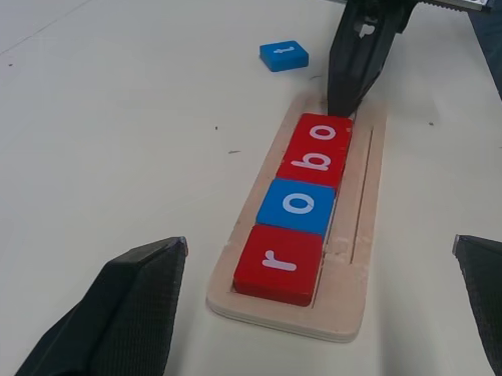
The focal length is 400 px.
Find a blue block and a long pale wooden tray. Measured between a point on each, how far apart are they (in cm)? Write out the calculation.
Blue block: pixel (297, 206), depth ~ 18.0 cm
Long pale wooden tray: pixel (333, 317), depth ~ 15.0 cm
Gap across the image ~ 4.5 cm
Depth gap = 18.0 - 15.0 = 3.0 cm
Straight-line distance = sqrt(gap across the image**2 + depth gap**2) = sqrt(4.5**2 + 3.0**2) = 5.4 cm
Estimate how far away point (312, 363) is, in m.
0.14
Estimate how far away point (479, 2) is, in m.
0.20
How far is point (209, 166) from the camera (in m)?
0.22
